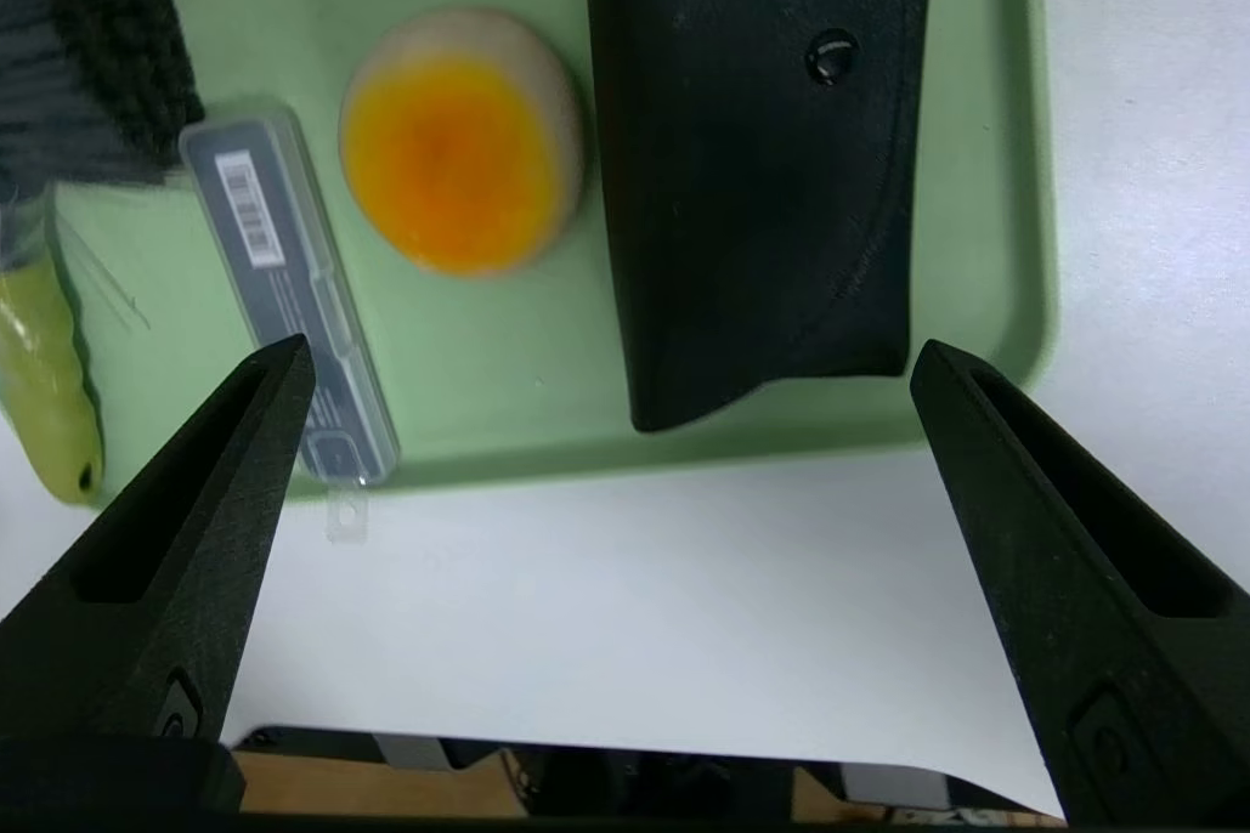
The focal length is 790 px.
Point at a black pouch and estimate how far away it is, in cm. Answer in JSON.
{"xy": [759, 51], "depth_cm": 15.6}
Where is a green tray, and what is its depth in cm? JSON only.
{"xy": [495, 349], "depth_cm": 25.2}
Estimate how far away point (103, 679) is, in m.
0.064
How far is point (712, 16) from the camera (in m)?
0.154
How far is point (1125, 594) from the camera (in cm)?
7.2
